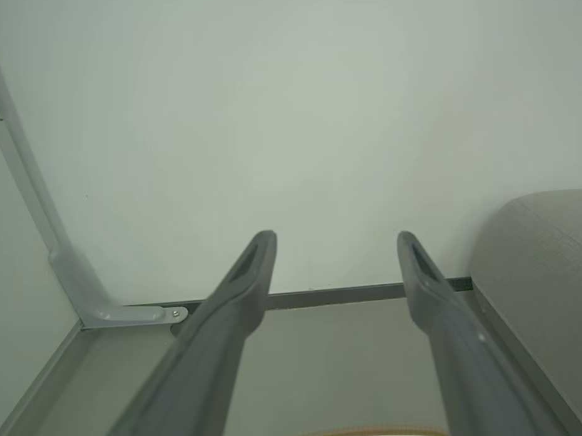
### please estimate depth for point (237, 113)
55.1 centimeters

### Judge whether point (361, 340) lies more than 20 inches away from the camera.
yes

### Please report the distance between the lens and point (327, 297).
76.3 centimeters

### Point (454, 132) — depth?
57.3 centimeters

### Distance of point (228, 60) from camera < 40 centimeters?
no

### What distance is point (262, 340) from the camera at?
69.3 centimeters

